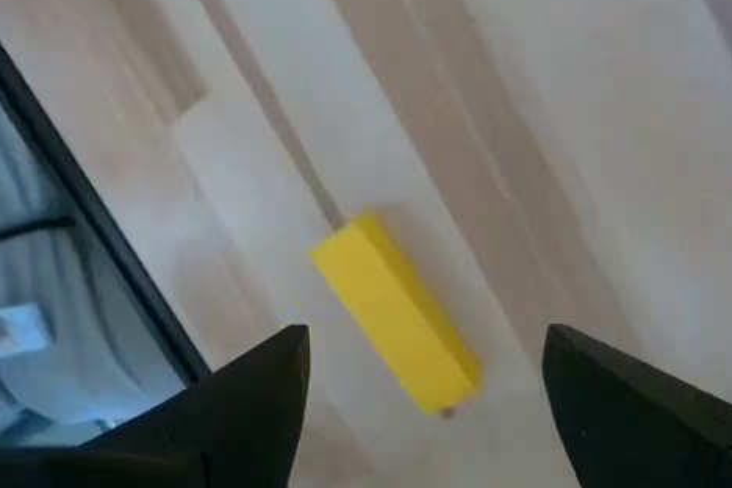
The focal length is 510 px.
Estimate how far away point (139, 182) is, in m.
0.213
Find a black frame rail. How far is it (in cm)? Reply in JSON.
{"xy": [97, 215], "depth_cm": 22.7}
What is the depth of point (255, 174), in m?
0.192
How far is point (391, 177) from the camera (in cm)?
17.3
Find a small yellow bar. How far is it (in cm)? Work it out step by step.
Location: (394, 335)
Edges: (339, 230), (462, 402)
Apparent size = √((462 - 339)² + (402 - 230)²) = 211 px
True size ≈ 7.4 cm
Distance = focal length · true size / apparent size = 510 · 7.4 / 211 = 17.9 cm
